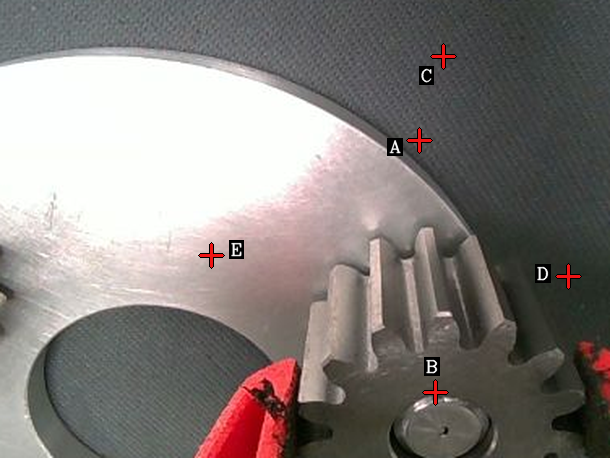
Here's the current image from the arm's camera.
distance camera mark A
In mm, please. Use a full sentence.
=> Relative to the camera, mark A sits at a depth of 105mm.
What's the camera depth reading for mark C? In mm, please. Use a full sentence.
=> The depth at mark C is 99mm.
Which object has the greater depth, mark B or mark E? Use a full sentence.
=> For mark B versus mark E, the deeper object is mark E.
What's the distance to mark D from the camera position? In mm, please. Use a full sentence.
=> Mark D appears at a camera distance of 116mm.
